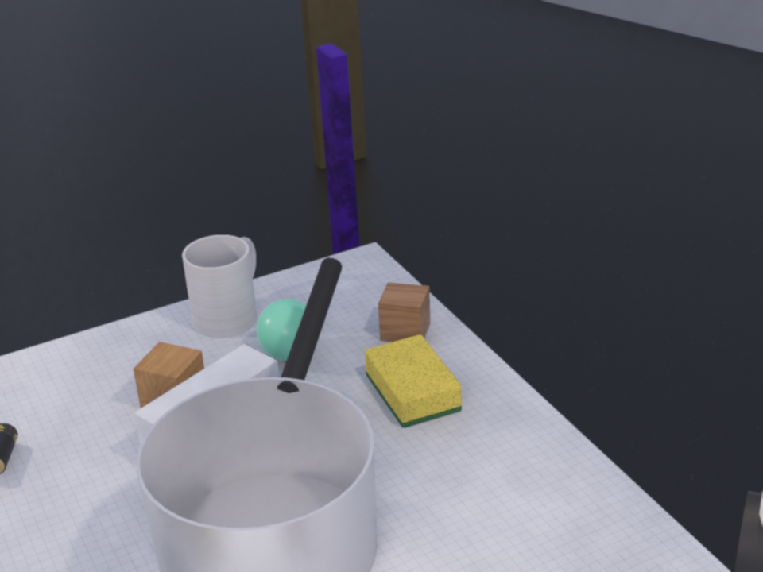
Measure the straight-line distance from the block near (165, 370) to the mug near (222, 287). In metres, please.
0.14 metres
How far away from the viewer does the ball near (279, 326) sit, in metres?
1.32 metres
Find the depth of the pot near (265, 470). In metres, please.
1.19 metres
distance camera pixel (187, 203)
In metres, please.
3.30 metres
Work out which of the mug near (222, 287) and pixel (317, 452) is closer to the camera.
pixel (317, 452)
